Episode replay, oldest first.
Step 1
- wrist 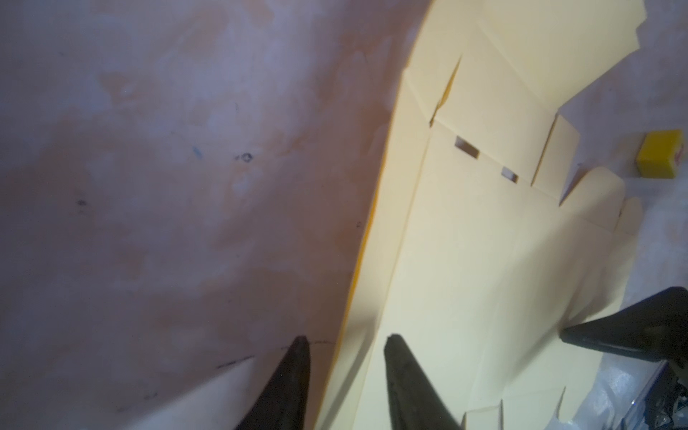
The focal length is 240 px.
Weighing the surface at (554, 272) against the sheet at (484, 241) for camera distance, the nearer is the sheet at (484, 241).
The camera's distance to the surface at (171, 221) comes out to 7.9 cm.
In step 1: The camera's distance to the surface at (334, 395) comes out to 10.9 cm.
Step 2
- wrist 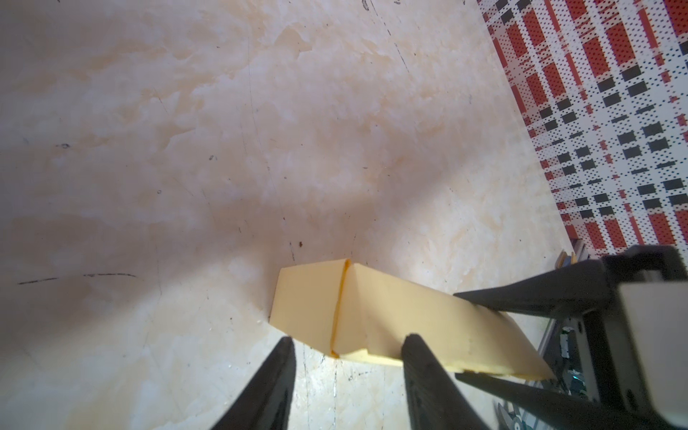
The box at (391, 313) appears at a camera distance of 10.9 cm.
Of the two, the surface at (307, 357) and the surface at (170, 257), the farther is the surface at (307, 357).
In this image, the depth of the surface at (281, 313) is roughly 17.0 cm.
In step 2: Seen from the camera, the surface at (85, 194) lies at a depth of 14.6 cm.
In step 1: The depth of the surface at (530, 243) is 15.2 cm.
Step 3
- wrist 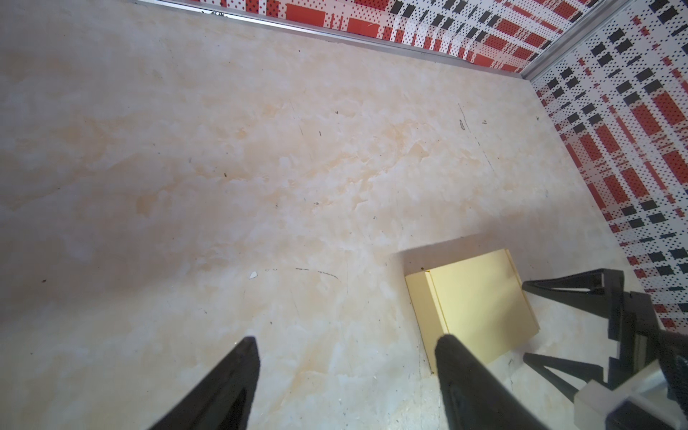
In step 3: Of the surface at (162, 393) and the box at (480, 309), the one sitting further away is the box at (480, 309).
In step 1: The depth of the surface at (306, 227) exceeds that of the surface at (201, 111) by 2.1 cm.
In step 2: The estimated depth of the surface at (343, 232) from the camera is 23.9 cm.
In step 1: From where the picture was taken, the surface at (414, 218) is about 10.9 cm away.
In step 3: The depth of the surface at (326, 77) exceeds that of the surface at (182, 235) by 14.2 cm.
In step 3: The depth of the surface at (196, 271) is 21.7 cm.
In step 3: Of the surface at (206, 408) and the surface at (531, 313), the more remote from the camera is the surface at (531, 313).
